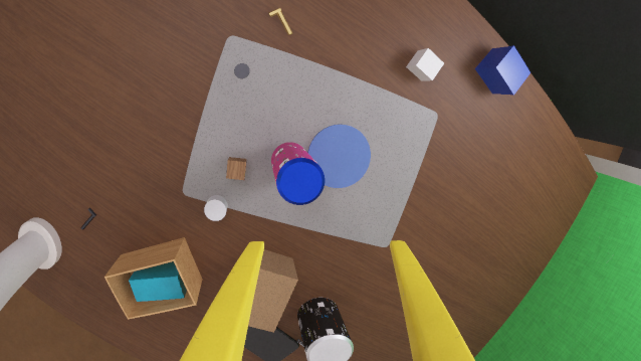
[INFO] viewer distance to point 194,253: 49.0 centimetres
[INFO] estimated depth of the coaster seen at 341,155: 49.0 centimetres
[INFO] point 468,344 camera depth: 66.9 centimetres
[INFO] depth reading for the coin seen at 241,70: 43.5 centimetres
[INFO] direct distance the cube seen at 425,64–the cylinder seen at 216,207: 36.7 centimetres
